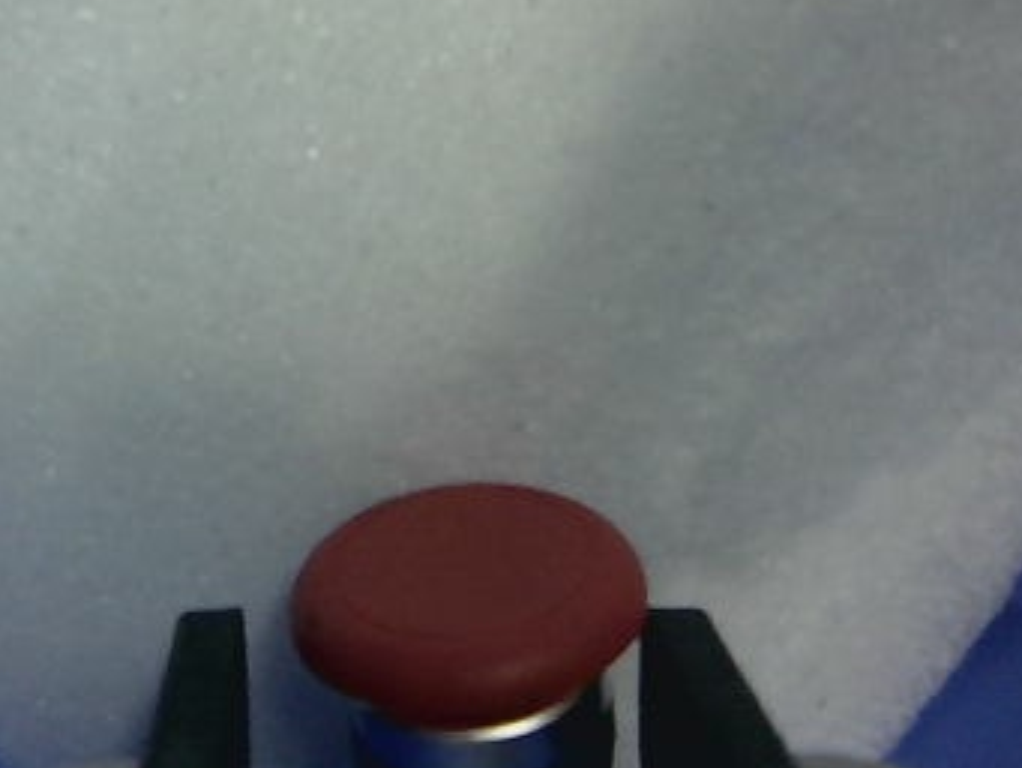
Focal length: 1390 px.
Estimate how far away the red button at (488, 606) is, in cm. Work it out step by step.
Actual size ≈ 3.6 cm
Endpoints: (295, 606), (645, 606)
Size in pixels = 645 - 295 = 350 px
Depth = focal length × actual size / size in pixels = 1390 × 3.6 / 350 = 14.3 cm
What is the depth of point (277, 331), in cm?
16.5
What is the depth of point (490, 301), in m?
0.165
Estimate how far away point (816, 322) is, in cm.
16.6
